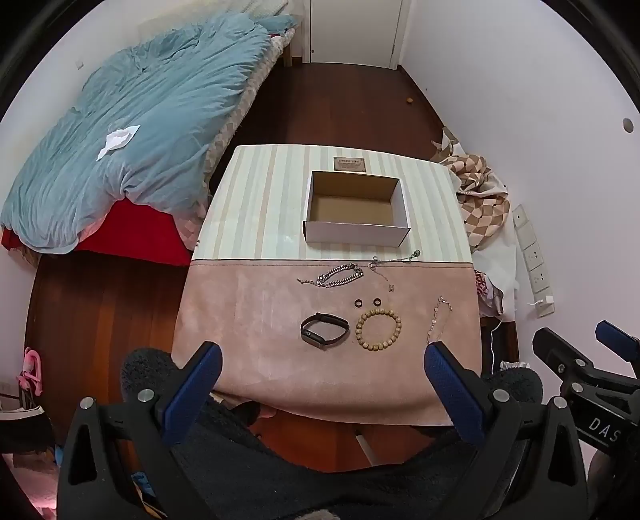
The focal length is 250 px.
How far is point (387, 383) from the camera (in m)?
0.362
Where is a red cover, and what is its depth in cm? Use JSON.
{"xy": [139, 232], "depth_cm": 56.0}
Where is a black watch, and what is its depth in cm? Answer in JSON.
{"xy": [310, 336], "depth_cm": 36.5}
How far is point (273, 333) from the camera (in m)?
0.390
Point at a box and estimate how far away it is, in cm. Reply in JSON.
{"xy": [350, 208], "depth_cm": 48.7}
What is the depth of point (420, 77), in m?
1.402
